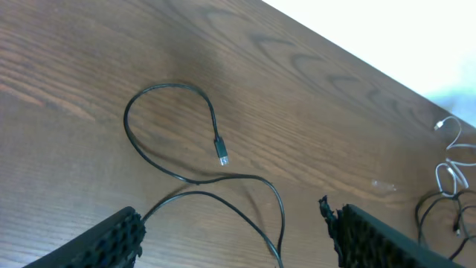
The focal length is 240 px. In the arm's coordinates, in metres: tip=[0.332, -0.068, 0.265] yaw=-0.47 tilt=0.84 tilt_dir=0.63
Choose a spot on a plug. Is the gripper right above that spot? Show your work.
Plug: at (220, 146)
Spot straight below the gripper: (147, 205)
Offset right in the image ≈ 0.103 m
Offset up in the image ≈ 0.093 m
Image right, in the arm's axes = (cos(yaw), sin(yaw)) = (cos(-0.47), sin(-0.47)) = (0.892, -0.453)
Image up, in the arm's axes = (-sin(yaw), cos(yaw)) = (0.453, 0.892)
Move = offset right · image right + offset up · image up = 0.103 · (0.892, -0.453) + 0.093 · (0.453, 0.892) = (0.134, 0.036) m
New position = tip + move = (0.332, -0.068) + (0.134, 0.036) = (0.466, -0.032) m
Length of the move = √(0.134² + 0.036²) = 0.139 m
Lined up (within 0.02 m)? 0.139 ≥ 0.02, so no
